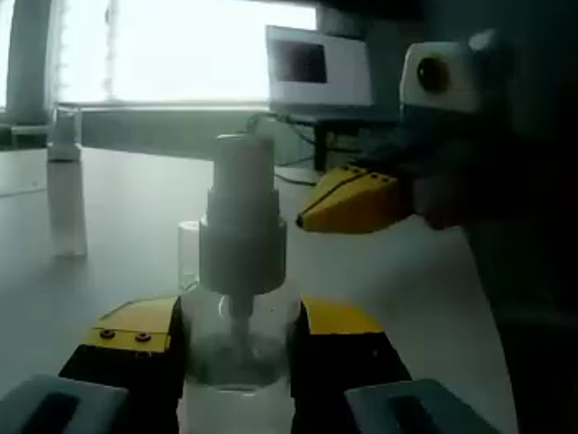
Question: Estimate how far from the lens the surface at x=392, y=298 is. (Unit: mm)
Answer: About 236 mm.

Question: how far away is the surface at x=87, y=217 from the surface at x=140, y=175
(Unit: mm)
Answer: approx 301 mm

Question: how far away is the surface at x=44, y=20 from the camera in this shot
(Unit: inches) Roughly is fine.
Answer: 67 in.

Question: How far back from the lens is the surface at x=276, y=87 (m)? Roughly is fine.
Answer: About 0.88 m.

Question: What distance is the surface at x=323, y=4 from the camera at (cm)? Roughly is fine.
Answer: The depth is 83 cm.

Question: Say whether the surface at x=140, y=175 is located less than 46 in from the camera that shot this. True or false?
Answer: True.

